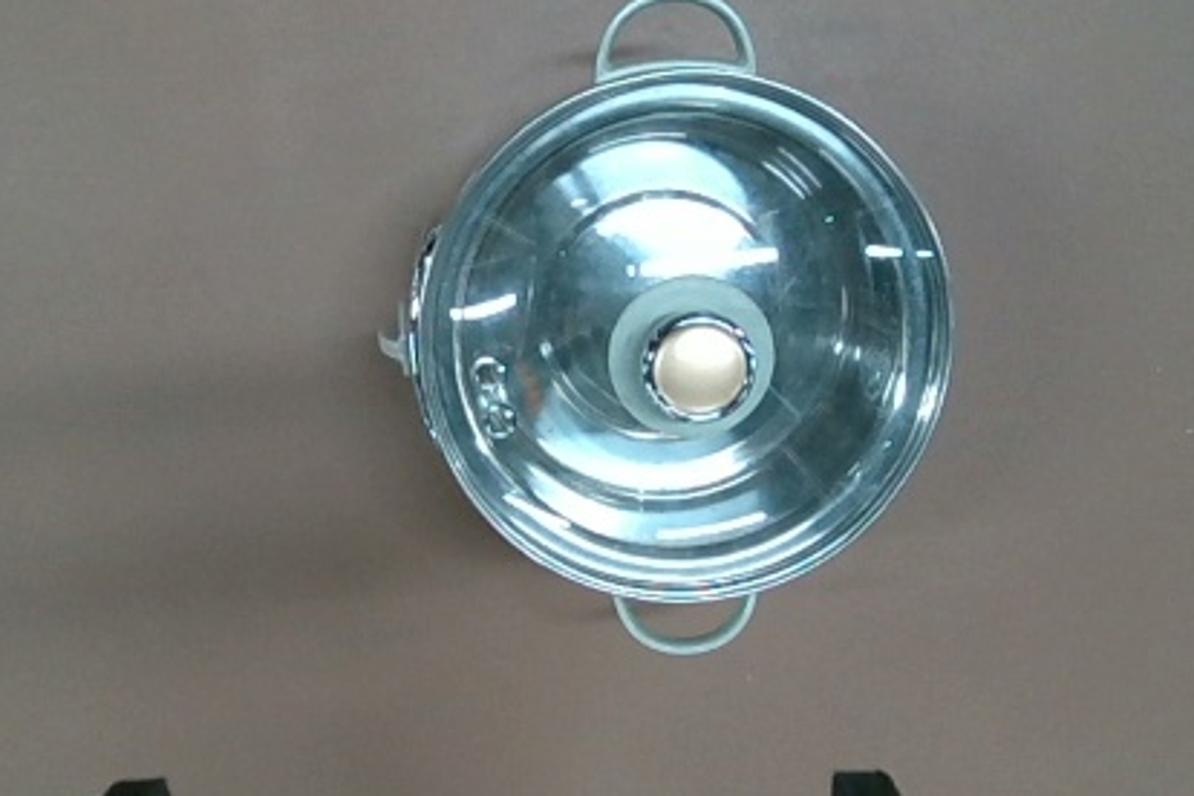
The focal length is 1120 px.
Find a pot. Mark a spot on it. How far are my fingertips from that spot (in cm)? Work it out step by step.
Where the fingertips would meet: at (504, 794), depth ~ 16.4 cm
Pot: at (687, 361), depth ~ 45.1 cm
Forward = object depth - fingertip depth = 45.1 - 16.4 = 28.7 cm
Right of the fingertips ~ 5.5 cm
Down from the fingertips ~ -7.0 cm
Total distance = sqrt(forward**2 + right**2 + down**2) = sqrt(28.7**2 + 5.5**2 + (-7.0)**2) = 30.0 cm
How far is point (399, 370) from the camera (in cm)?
63.2
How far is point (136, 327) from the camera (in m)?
0.623
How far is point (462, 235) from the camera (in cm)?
50.2
